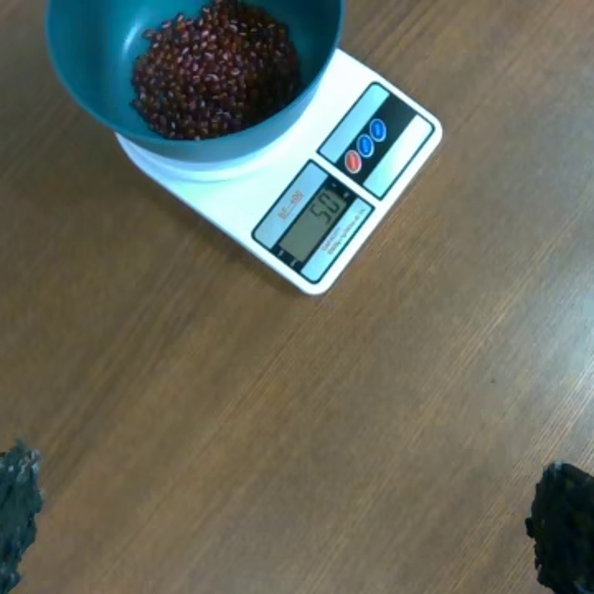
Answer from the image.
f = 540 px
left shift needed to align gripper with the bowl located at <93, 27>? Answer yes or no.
Yes.
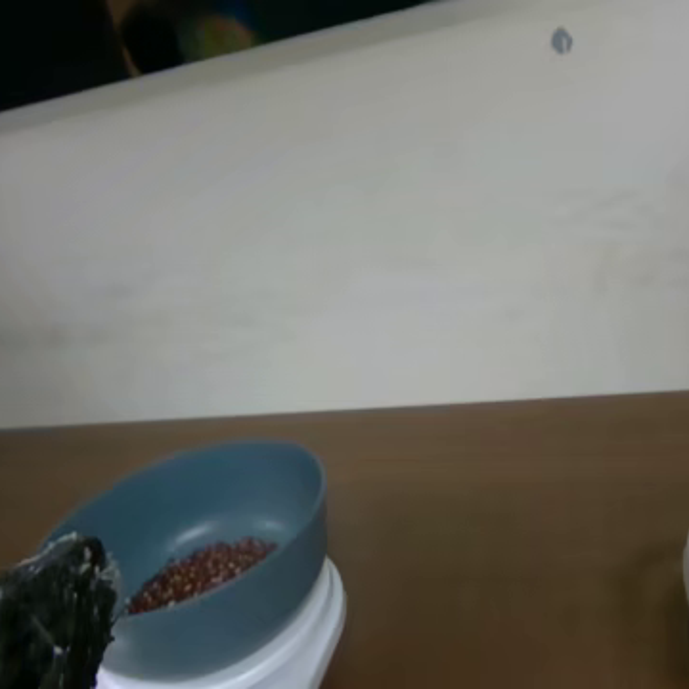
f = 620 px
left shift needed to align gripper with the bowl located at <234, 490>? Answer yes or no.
Yes.
